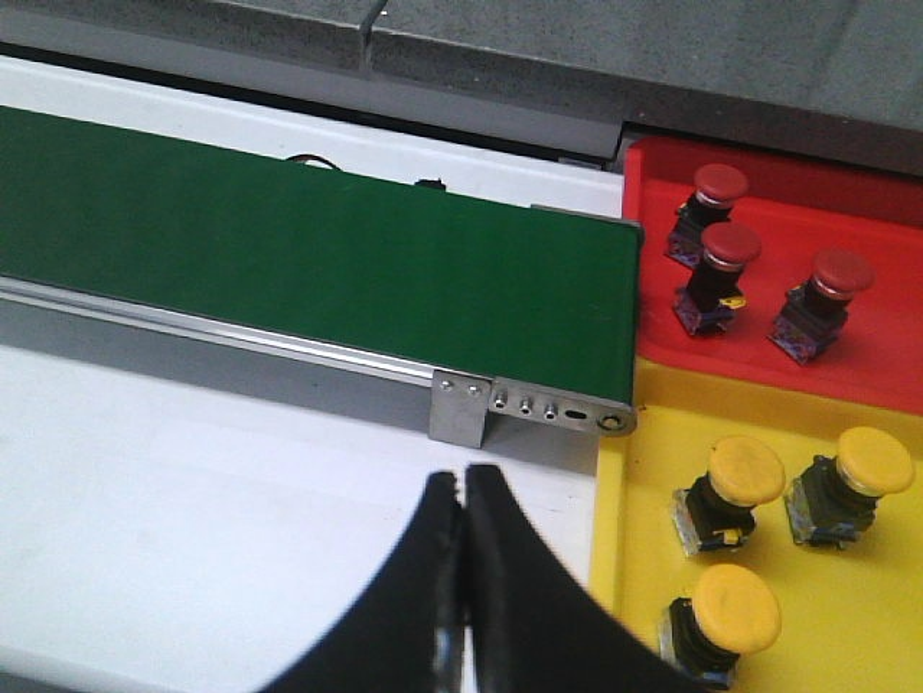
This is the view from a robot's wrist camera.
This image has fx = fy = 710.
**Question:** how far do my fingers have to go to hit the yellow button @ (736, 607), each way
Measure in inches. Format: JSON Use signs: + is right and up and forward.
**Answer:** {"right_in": 4.6, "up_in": -5.9, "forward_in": 5.9}

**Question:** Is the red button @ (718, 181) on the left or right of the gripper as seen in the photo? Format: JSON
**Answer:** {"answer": "right"}

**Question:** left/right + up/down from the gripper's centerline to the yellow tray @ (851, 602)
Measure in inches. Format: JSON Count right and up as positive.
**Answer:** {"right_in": 8.3, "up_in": -8.1}

